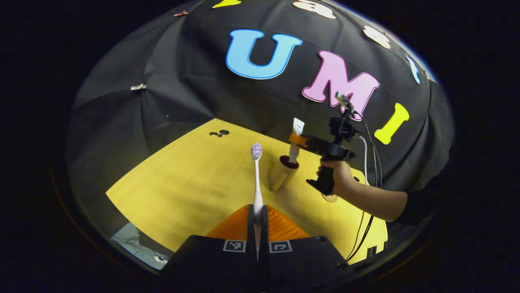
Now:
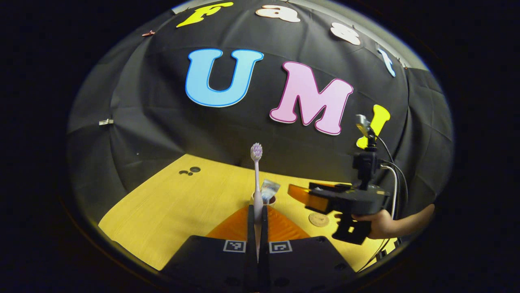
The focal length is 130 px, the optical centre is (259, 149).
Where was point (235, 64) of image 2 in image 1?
[276, 45]
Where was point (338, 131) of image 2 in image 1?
[360, 118]
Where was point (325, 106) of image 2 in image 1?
[351, 93]
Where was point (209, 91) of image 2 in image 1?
[248, 64]
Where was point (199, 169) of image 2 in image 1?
[228, 132]
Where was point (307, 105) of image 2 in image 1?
[336, 89]
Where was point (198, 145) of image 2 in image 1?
[229, 111]
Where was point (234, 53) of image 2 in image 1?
[275, 36]
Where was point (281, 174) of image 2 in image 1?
[303, 149]
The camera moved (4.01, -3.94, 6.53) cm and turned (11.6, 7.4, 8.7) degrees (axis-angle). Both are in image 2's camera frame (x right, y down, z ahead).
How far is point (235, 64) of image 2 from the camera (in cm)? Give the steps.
Same point in image 1: (276, 45)
Lens distortion: too large to triangulate
Estimated depth: about 40.8 cm
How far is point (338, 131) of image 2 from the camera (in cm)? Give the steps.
Same point in image 1: (360, 118)
Lens distortion: too large to triangulate
Estimated depth: about 52.4 cm
